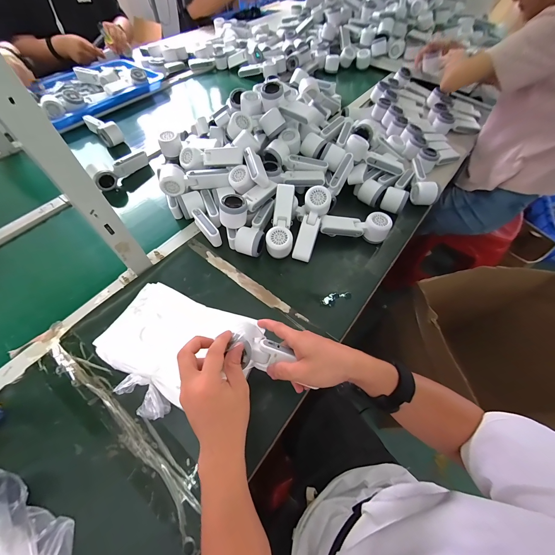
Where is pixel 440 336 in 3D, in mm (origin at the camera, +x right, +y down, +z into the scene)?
(426, 156, 665)

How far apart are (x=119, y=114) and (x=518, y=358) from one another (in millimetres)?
1851

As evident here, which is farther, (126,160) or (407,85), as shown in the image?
(407,85)

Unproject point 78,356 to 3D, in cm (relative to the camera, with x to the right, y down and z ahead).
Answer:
(-34.9, 13.9, 44.6)

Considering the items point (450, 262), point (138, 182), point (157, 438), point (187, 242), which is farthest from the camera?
point (450, 262)

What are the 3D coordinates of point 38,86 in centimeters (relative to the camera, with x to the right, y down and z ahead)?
(-87.7, -70.1, 93.1)

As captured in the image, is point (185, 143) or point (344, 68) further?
point (344, 68)

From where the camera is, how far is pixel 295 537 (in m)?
0.444

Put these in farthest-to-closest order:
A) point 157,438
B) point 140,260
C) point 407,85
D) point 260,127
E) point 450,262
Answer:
point 450,262, point 407,85, point 260,127, point 140,260, point 157,438

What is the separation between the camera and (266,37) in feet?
3.953

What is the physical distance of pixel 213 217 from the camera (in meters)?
0.587

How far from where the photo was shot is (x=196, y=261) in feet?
1.863

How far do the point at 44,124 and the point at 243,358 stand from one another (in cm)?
37.1

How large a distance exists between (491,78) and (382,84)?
1.192ft

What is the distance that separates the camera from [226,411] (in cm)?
27.9

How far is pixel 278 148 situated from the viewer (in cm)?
63.7

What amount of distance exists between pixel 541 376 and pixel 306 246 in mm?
1194

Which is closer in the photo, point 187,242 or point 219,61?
point 187,242

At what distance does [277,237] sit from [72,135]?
89.6cm

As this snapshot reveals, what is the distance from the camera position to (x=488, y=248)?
3.237ft

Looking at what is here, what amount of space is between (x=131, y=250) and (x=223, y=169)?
0.973ft

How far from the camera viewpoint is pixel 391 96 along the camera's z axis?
885 mm

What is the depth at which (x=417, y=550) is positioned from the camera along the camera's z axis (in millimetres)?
271
